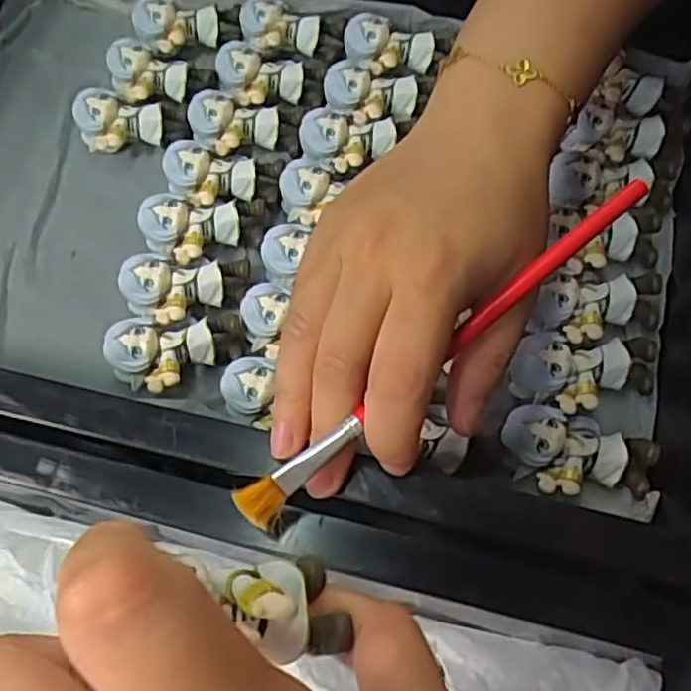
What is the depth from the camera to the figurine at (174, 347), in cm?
32.9
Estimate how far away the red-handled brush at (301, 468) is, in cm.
21.7
